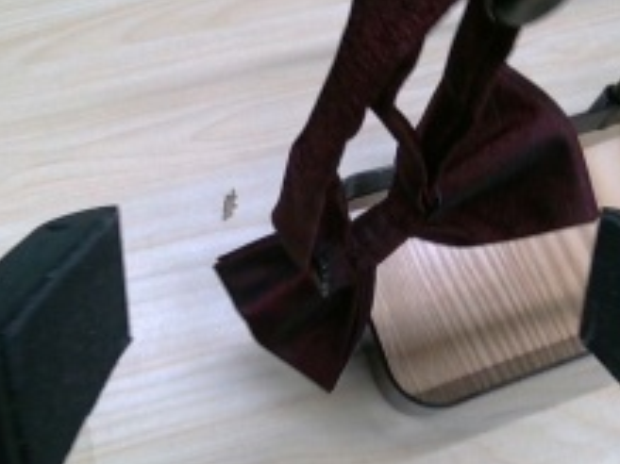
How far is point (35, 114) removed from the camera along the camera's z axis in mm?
298

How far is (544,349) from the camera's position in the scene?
246 millimetres

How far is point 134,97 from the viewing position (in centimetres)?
30.3

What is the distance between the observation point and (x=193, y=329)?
0.255 meters

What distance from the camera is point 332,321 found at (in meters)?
0.200

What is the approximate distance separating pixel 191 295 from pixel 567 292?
0.159 m

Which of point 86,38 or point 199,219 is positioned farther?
point 86,38

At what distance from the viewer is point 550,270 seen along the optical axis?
25.9 centimetres

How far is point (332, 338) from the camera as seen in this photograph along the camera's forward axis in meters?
0.202

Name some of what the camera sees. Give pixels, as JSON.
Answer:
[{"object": "dark red bow tie", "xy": [482, 165]}]

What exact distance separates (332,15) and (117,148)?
132mm

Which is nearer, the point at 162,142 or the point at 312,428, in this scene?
the point at 312,428

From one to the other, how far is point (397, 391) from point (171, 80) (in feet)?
0.614

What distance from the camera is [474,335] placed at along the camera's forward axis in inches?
9.73

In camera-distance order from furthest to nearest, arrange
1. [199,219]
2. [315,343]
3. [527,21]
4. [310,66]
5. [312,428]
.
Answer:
[310,66] → [199,219] → [312,428] → [315,343] → [527,21]

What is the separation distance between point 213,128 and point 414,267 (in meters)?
0.117

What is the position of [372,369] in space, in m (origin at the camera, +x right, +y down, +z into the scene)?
(0.025, 0.056, 0.247)

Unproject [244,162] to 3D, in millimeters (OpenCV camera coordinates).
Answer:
(-30, -32, 289)
